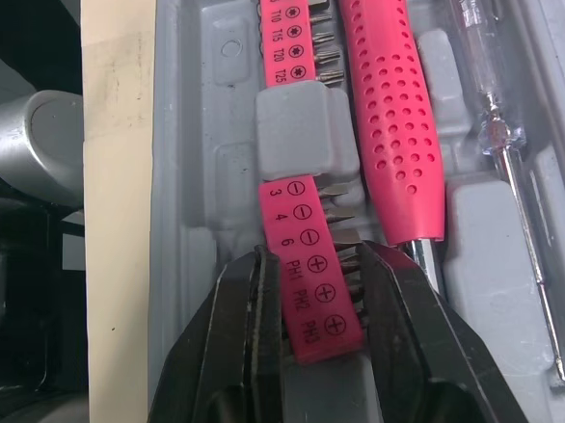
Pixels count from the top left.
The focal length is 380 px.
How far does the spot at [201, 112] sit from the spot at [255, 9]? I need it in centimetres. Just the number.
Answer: 4.5
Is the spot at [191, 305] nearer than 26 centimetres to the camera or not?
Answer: Yes.
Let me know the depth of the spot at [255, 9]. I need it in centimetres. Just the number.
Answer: 14.1
